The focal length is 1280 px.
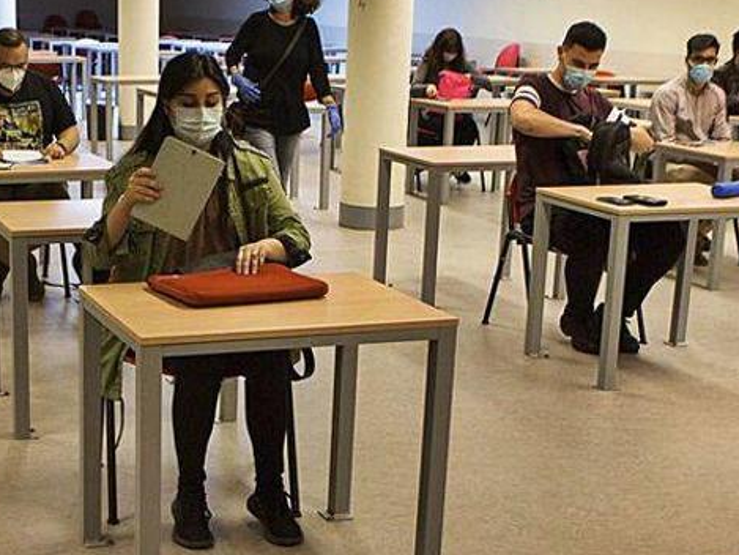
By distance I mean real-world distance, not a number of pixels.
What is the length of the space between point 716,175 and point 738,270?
62 centimetres

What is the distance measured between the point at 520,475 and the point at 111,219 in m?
1.69

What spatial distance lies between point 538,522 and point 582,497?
0.93 ft

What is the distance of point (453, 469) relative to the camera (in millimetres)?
4354

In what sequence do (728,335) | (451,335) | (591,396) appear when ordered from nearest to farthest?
(451,335)
(591,396)
(728,335)

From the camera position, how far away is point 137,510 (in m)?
3.03

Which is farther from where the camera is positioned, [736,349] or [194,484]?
[736,349]

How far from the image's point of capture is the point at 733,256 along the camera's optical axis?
331 inches

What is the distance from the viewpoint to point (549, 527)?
3928 millimetres

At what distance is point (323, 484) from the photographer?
13.6ft

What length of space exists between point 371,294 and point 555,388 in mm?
2133

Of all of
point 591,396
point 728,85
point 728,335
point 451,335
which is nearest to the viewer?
point 451,335

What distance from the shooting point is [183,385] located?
11.4 feet

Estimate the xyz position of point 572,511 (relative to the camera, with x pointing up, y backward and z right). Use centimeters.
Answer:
(-72, -406, 61)

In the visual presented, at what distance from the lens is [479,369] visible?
5.54 m

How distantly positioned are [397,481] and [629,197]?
186 cm

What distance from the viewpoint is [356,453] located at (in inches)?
175

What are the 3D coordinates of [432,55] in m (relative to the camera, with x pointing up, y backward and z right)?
(1.78, -10.47, 0.49)

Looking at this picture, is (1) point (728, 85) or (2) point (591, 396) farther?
(1) point (728, 85)

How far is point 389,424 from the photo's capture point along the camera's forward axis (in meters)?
4.75

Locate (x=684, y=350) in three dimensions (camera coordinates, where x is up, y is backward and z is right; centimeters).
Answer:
(-33, -606, 140)

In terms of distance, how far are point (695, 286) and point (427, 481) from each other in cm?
453

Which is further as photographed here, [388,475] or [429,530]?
[388,475]
